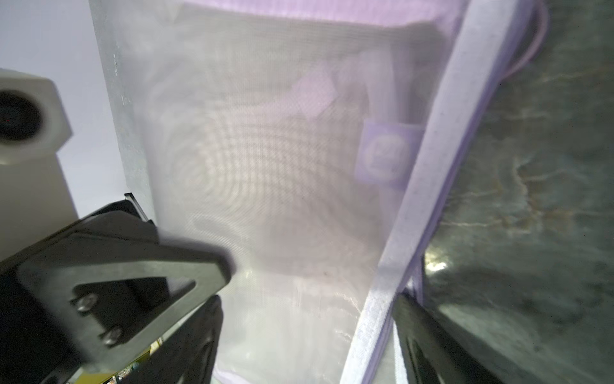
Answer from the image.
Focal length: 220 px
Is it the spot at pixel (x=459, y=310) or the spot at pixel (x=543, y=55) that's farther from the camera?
the spot at pixel (x=459, y=310)

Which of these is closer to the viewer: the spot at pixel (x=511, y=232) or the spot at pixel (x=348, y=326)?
the spot at pixel (x=511, y=232)

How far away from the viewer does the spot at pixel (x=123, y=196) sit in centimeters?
61.6 cm

